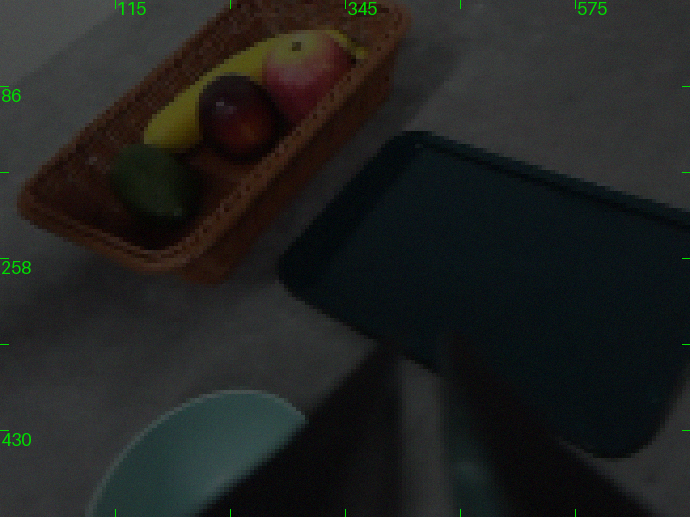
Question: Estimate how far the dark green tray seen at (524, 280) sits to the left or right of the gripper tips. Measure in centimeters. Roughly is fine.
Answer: Laterally, the dark green tray seen at (524, 280) lies away from the gripper tips by 6 centimeters right.

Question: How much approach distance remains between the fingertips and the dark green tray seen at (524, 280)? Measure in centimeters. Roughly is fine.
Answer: Along the tool axis, the dark green tray seen at (524, 280) sits beyond the tool tip by 31 centimeters.

